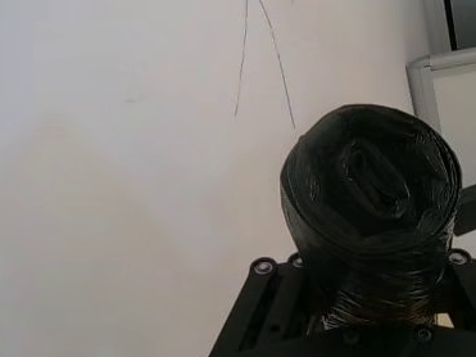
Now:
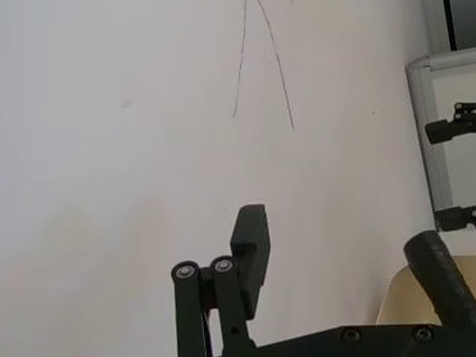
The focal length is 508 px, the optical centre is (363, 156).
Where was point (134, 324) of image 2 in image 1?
[134, 324]
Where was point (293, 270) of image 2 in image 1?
hidden
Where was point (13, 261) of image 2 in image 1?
[13, 260]
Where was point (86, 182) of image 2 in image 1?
[87, 182]
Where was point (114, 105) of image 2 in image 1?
[115, 104]
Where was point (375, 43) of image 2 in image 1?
[376, 42]
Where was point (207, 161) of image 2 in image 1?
[208, 160]
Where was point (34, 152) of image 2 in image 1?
[34, 151]
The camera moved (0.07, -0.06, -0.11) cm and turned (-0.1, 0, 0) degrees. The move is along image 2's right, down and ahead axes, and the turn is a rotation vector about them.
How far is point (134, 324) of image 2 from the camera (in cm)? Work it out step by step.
Same point in image 1: (134, 324)
Lens distortion: small
With the camera's turn undone = (134, 324) rotated by (0.1, 0, 0) degrees = (134, 323)
Shift in y = 323 - 324 = -1 px, too small to triangulate
Depth ≈ 22.5 cm
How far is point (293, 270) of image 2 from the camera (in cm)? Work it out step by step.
Same point in image 1: hidden, so can't triangulate
Depth ≈ 37.6 cm
